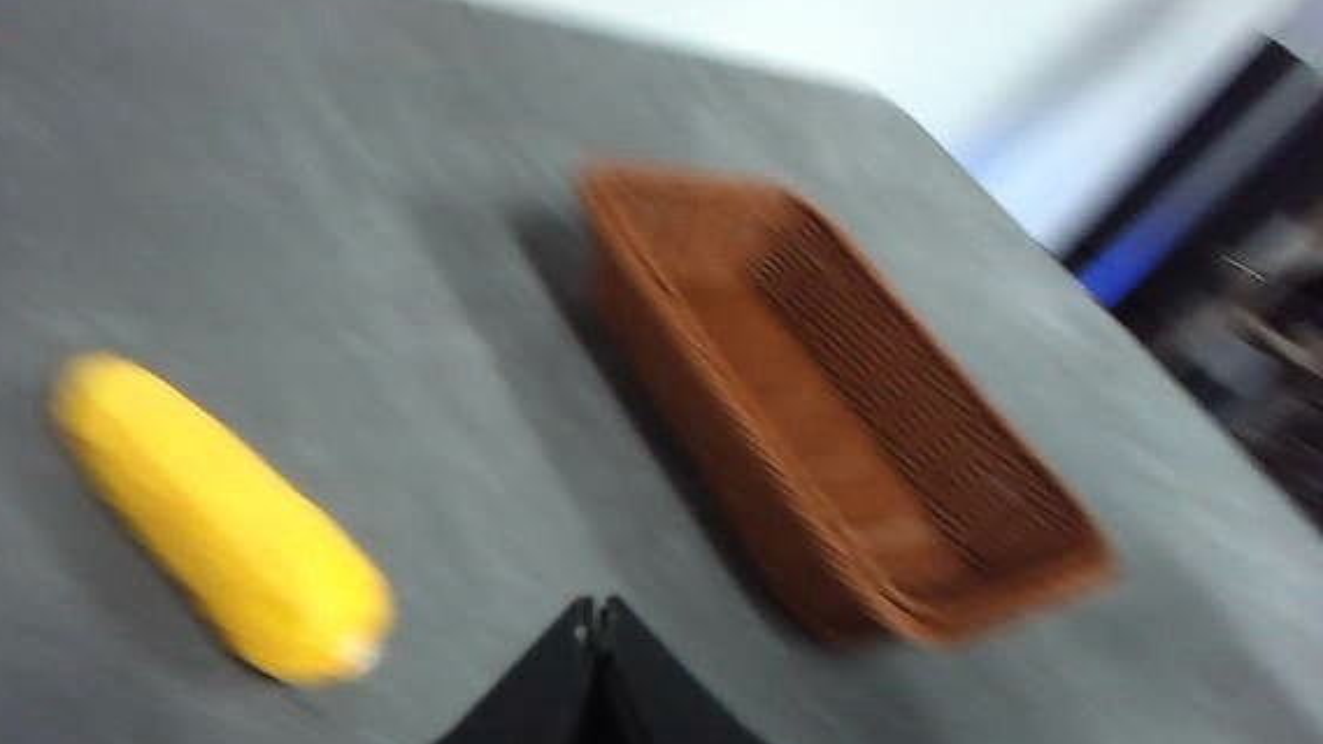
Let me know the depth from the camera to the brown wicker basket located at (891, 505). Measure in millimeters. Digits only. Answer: 564
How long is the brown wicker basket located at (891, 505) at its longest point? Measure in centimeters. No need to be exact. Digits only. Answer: 29
